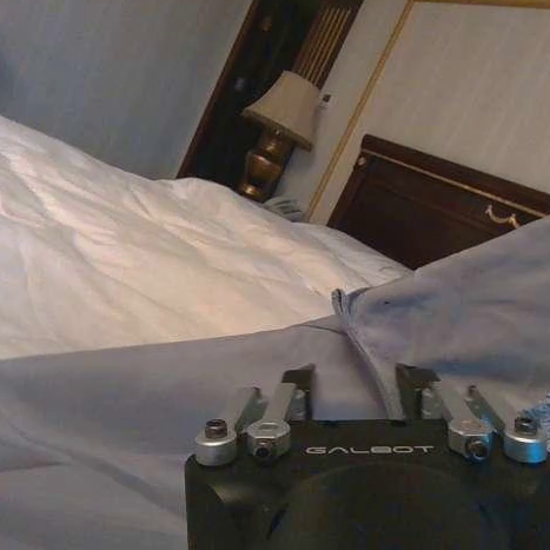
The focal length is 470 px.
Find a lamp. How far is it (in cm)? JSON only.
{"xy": [285, 108], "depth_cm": 248.1}
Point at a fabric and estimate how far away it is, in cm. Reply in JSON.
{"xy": [81, 254], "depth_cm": 57.8}
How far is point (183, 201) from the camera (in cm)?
152.5
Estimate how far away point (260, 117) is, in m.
2.495
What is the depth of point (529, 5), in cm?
206.9
